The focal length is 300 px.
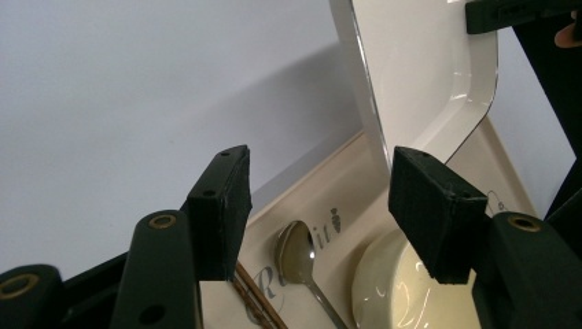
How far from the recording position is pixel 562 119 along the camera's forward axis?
485 millimetres

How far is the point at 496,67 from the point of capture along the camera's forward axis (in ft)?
0.758

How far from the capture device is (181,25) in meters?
0.208

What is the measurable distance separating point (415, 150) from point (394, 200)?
0.018m

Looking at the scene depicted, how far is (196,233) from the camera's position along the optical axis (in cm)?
7.6

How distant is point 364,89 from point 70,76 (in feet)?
0.548

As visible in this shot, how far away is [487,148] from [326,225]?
0.870ft

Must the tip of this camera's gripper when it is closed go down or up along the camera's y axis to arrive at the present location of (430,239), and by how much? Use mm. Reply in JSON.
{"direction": "down", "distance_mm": 18}

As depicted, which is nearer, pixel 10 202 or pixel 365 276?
pixel 10 202

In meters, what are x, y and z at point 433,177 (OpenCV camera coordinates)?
(0.038, 0.003, 0.080)

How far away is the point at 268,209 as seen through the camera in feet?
0.660

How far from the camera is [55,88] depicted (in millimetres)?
166

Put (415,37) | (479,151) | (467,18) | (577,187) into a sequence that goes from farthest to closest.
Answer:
(577,187), (479,151), (467,18), (415,37)

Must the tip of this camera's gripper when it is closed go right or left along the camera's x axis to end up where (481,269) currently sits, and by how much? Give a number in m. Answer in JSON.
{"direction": "right", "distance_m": 0.036}

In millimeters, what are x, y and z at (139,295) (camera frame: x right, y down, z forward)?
(-26, 22, 51)

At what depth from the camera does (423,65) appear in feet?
0.672

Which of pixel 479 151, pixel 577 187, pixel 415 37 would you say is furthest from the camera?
pixel 577 187

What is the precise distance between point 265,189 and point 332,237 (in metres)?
0.068

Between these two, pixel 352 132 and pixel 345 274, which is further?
pixel 352 132

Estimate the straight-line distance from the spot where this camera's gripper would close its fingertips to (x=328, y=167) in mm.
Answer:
134

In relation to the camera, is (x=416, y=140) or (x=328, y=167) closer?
(x=416, y=140)

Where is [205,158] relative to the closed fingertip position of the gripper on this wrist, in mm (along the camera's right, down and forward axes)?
(-68, -6, 89)

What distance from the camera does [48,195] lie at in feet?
0.512

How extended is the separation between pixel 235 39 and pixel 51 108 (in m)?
0.128

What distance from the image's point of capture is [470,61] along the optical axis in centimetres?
23.6

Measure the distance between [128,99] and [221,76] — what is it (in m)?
0.065

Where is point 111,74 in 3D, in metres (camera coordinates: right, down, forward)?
(-0.110, -0.055, 0.182)
